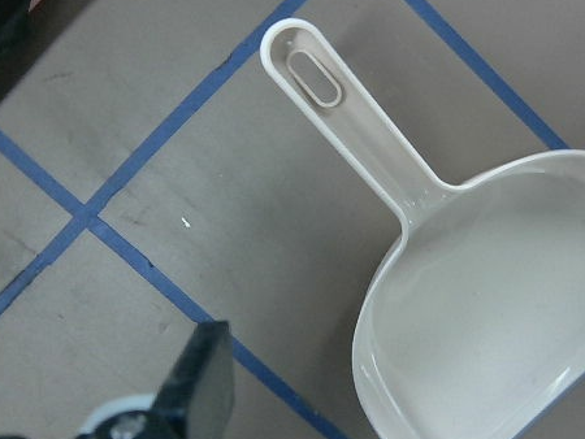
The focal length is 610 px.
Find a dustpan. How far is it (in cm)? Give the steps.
Pixel: (514, 309)
Edge pixels: (269, 28), (578, 379)
Size in the image = sqrt((578 - 269)^2 + (379 - 28)^2) = 468 px
Actual size: about 29.7 cm
Distance = focal length * actual size / size in the image = 610 * 29.7 / 468 = 38.7 cm
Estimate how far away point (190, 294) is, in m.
0.38
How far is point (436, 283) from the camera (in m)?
0.39
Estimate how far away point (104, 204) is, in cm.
37.5
